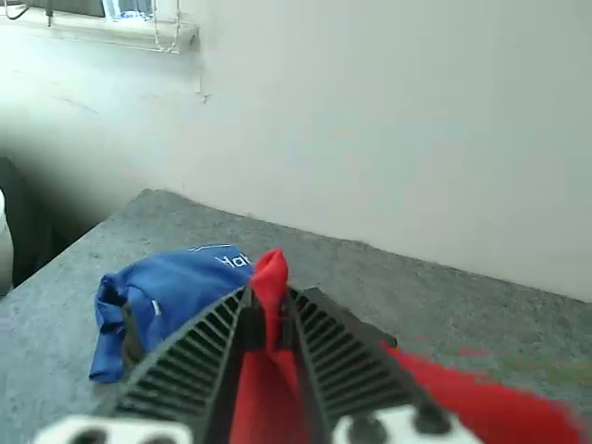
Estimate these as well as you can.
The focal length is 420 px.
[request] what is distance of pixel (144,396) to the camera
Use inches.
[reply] 3.3
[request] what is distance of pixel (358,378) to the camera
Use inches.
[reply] 3.6
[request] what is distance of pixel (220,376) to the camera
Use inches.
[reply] 3.6
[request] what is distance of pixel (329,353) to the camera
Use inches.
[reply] 3.9
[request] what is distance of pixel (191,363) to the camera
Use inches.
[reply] 3.7
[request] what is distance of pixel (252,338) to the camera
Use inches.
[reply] 4.9
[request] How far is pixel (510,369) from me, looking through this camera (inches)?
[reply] 18.5
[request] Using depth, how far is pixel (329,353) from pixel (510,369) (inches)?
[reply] 18.1
